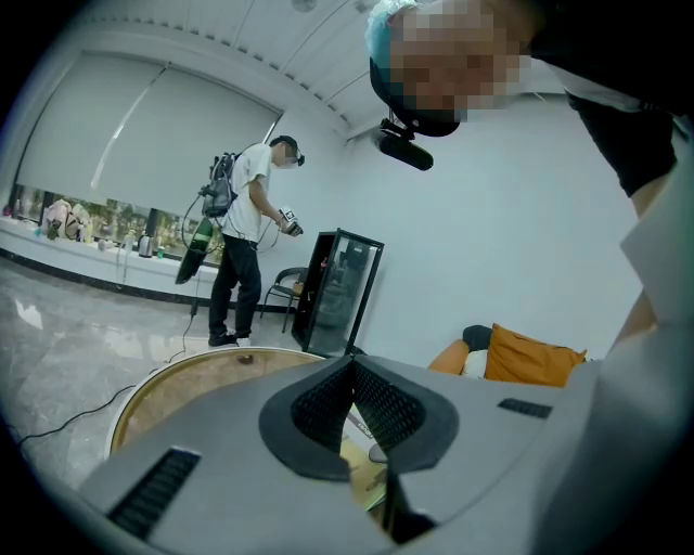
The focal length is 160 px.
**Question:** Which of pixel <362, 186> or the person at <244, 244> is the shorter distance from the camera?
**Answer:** That would be the person at <244, 244>.

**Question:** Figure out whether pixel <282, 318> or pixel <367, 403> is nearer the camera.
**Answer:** Pixel <367, 403>.

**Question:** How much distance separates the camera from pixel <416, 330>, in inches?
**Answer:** Estimated at 45.4 inches.

